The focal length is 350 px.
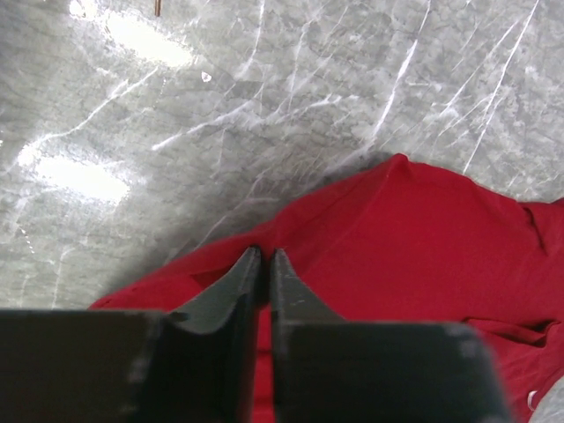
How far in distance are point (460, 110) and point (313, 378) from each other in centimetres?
34.3

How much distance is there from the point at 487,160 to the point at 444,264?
0.116 meters

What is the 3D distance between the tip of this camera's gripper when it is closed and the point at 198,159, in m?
0.147

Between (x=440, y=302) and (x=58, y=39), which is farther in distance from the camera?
(x=440, y=302)

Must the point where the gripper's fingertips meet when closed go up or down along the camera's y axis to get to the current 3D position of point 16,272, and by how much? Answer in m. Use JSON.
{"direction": "down", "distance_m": 0.028}

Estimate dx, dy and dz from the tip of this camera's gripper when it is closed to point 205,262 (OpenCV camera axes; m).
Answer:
(-0.050, 0.019, 0.109)

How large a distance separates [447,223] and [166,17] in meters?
0.309

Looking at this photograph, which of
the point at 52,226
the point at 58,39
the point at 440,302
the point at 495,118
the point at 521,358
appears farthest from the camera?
the point at 521,358

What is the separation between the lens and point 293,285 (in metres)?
0.099

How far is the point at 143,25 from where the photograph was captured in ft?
0.756

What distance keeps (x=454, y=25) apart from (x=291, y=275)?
28.5 cm

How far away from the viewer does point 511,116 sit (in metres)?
0.329

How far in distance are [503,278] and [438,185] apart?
171 millimetres

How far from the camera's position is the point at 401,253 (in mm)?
349

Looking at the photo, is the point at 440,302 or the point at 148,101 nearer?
the point at 148,101

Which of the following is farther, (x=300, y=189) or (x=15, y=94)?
(x=300, y=189)

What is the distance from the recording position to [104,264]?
0.923 feet

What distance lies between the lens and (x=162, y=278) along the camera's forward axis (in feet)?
0.884

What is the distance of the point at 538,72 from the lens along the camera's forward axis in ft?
1.046

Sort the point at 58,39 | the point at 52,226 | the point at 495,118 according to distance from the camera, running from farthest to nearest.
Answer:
the point at 495,118
the point at 52,226
the point at 58,39

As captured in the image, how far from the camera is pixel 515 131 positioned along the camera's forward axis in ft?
1.103

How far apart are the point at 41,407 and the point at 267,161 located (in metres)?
0.263

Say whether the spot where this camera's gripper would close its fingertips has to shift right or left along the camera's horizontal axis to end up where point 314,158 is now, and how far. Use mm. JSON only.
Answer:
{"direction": "right", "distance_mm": 34}

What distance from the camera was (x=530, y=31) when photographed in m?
0.302

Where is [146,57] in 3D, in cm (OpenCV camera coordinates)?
(-9.3, -10.8, 23.7)

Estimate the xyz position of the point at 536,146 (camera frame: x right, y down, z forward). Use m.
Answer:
(0.261, -0.069, 0.349)

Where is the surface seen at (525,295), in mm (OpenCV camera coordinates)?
(304, 102, 424)
